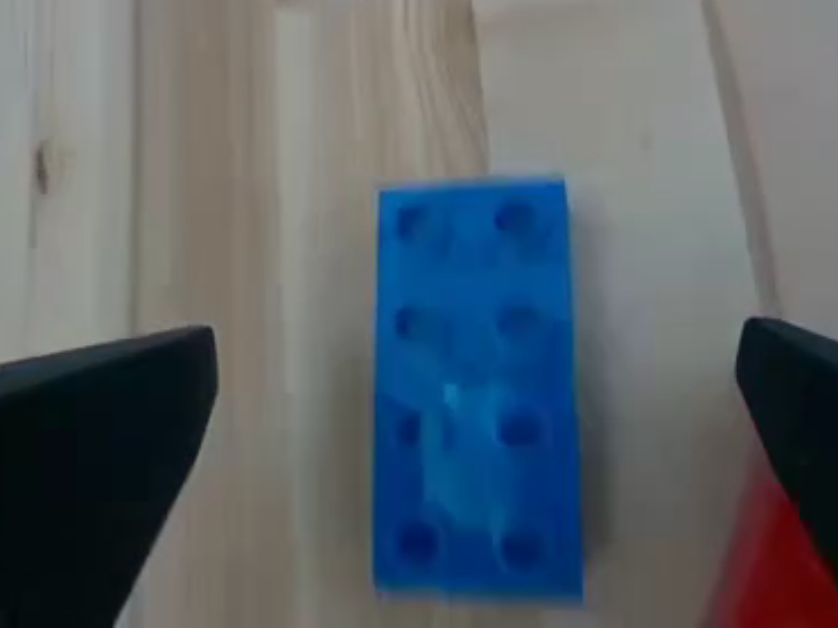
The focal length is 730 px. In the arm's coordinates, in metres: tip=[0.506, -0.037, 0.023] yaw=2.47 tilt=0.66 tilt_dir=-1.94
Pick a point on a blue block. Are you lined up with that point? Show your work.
Blue block: pixel (473, 378)
Where the gripper would land if it went straight down: (480, 357)
Error right in the image ≈ -0.001 m
Error up in the image ≈ -0.003 m
Image right, in the arm's axes = (cos(yaw), sin(yaw)) = (cos(2.47), sin(2.47)) = (-0.783, 0.622)
Image up, in the arm's axes = (-sin(yaw), cos(yaw)) = (-0.622, -0.783)
Move = error right · image right + error up · image up = -0.001 · (-0.783, 0.622) + (-0.003) · (-0.622, -0.783) = (0.003, 0.002) m
Target = tip + move = (0.506, -0.037) + (0.003, 0.002) = (0.509, -0.035) m
Length of the move = √(0.003² + 0.002²) = 0.004 m
Lined up (within 0.02 m)? 0.004 < 0.02, so yes
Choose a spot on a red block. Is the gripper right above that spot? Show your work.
Red block: pixel (784, 550)
Where the gripper would land if it went straight down: (480, 357)
Error right in the image ≈ 0.044 m
Error up in the image ≈ -0.030 m
Image right, in the arm's axes = (cos(yaw), sin(yaw)) = (cos(2.47), sin(2.47)) = (-0.783, 0.622)
Image up, in the arm's axes = (-sin(yaw), cos(yaw)) = (-0.622, -0.783)
Move = error right · image right + error up · image up = 0.044 · (-0.783, 0.622) + (-0.030) · (-0.622, -0.783) = (-0.016, 0.051) m
Target = tip + move = (0.506, -0.037) + (-0.016, 0.051) = (0.490, 0.014) m
Length of the move = √((-0.016)² + 0.051²) = 0.053 m
Lined up (within 0.02 m)? 0.053 ≥ 0.02, so no
